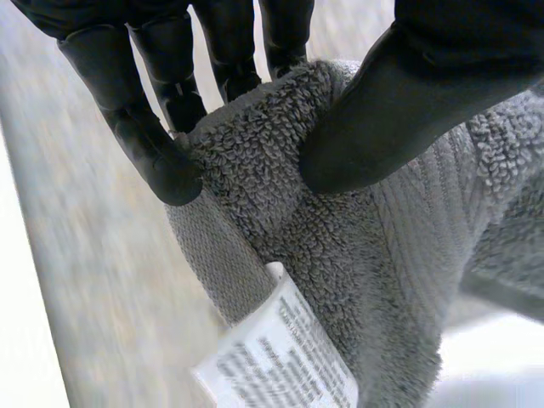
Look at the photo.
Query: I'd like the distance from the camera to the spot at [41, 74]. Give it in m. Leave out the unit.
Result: 0.576
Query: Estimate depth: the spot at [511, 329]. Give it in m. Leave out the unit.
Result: 0.580
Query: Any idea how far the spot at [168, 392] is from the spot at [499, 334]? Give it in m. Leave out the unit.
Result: 0.578
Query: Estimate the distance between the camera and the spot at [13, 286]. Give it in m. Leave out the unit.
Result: 0.531
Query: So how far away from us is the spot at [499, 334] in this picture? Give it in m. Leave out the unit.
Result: 0.574
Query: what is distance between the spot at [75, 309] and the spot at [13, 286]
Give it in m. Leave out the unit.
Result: 0.099
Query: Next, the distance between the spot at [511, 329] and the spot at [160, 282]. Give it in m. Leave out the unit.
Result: 0.618
